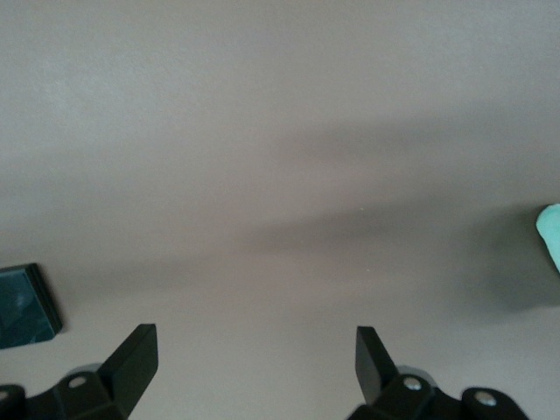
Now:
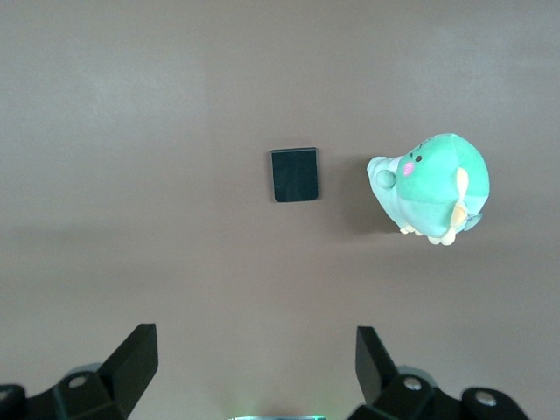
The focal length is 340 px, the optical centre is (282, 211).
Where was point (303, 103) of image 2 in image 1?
[441, 133]
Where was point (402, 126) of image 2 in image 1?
out of view
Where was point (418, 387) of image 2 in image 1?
on the gripper
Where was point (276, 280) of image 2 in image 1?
hidden
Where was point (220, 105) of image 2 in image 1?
[307, 148]
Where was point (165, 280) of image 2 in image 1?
[233, 403]
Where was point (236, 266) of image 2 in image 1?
[336, 374]
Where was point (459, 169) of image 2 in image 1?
out of view
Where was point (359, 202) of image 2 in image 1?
[518, 270]
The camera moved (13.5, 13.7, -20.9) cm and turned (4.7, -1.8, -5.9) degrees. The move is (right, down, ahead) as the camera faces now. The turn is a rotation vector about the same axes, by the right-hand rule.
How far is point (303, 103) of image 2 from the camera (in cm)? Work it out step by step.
Match in image 1: (441, 133)
Lens distortion: small
Without the rotation = (441, 133) rotated by (-4.7, 1.8, 5.9) degrees = (458, 178)
Disparity in x = 458 - 303 = 155 px
Pixels from centre = 458 - 282 = 176 px
Depth = (focal length * move right - pixels from centre * move ahead) / disparity = (340 * 13.5 - 176 * (-20.9)) / 155 = (4590 - (-3678.4)) / 155 = 8268.4 / 155 = 53.3 cm
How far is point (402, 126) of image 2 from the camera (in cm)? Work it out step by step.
Match in image 1: out of view, so can't triangulate
Depth by eye ≈ 53.6 cm
